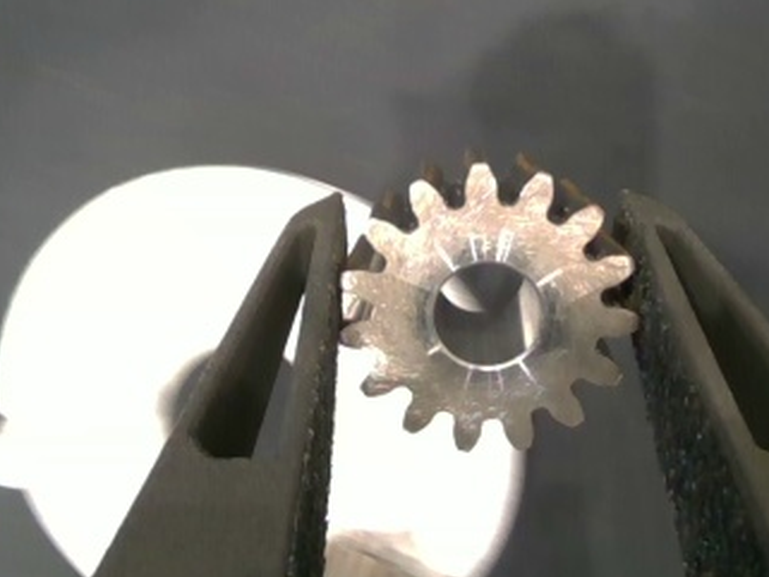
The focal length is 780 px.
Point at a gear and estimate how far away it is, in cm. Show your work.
Position in the image: (434, 357)
Edge pixels: (489, 168), (489, 417)
Span in the image = 417 - 168 = 249 px
Real span ≈ 3.6 cm
Distance = focal length * real span / span in the image = 780 * 3.6 / 249 = 11.3 cm
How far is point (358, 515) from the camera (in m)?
0.203
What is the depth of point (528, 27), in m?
0.182
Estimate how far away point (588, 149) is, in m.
0.185
